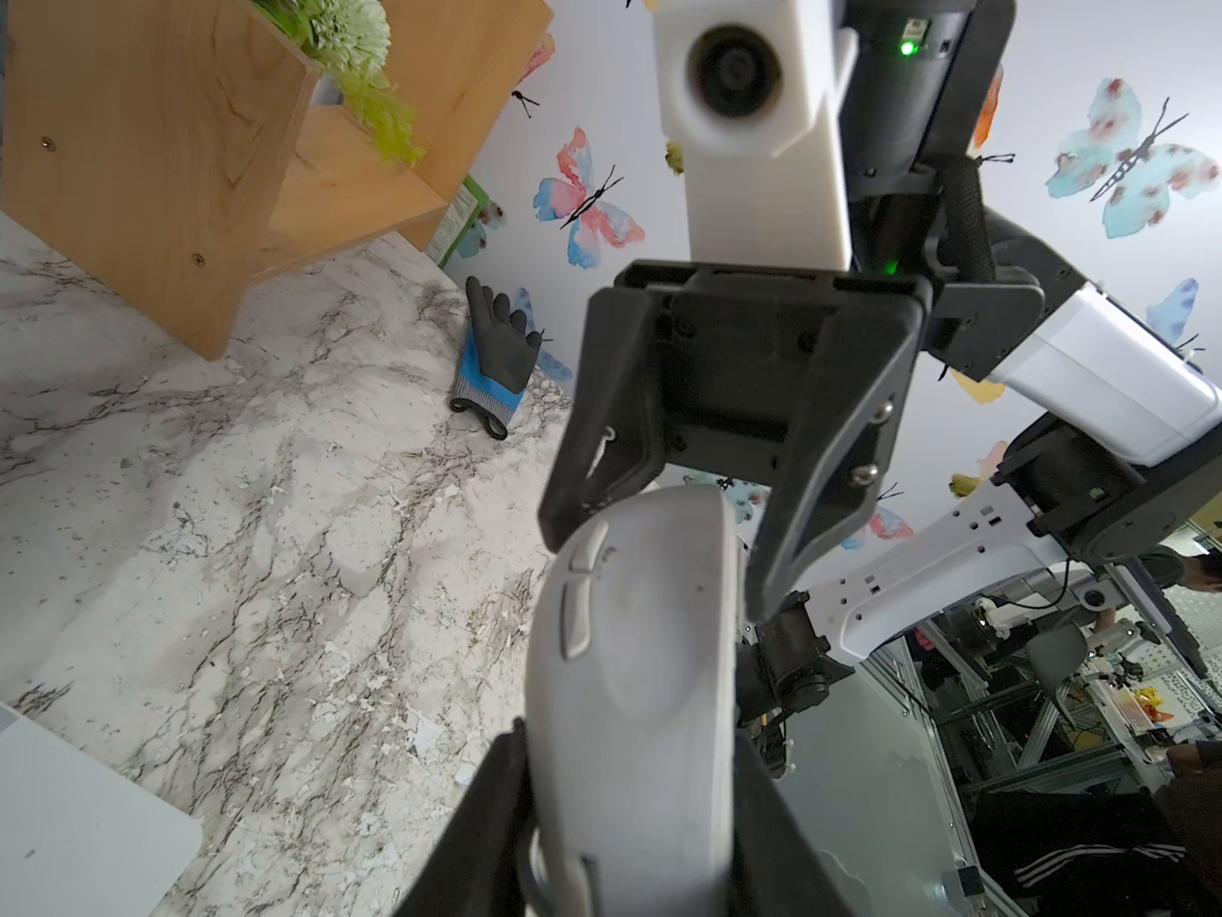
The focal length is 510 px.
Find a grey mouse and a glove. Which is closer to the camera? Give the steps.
Grey mouse: pixel (631, 675), depth: about 7.5 cm
Glove: pixel (499, 358), depth: about 61.0 cm
Comparison: 7.5 < 61.0
Closer to the camera: grey mouse
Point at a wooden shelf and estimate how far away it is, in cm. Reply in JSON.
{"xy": [153, 199], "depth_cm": 32.7}
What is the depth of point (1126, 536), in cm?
33.3
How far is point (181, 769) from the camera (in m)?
0.254
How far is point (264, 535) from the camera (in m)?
0.345
